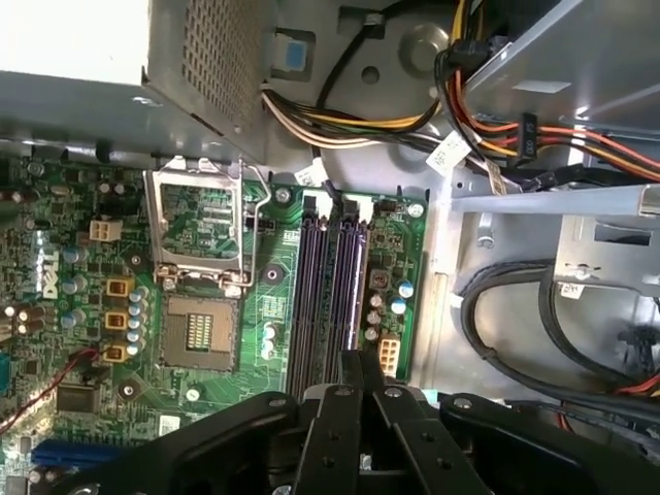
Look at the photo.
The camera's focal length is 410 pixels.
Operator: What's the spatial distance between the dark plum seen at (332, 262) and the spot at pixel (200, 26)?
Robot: I can't tell, because I don't see any dark plum.
Operator: Give a pixel on the bare processor socket, and its distance along the optical axis in mm.
Robot: (200, 329), 224 millimetres
Operator: Is the spot at pixel (151, 83) more in the foreground than the spot at pixel (4, 300)?
Robot: yep
Operator: What distance separates the spot at pixel (461, 372) from the camera?
Robot: The spot at pixel (461, 372) lies at roughly 248 millimetres from the camera.
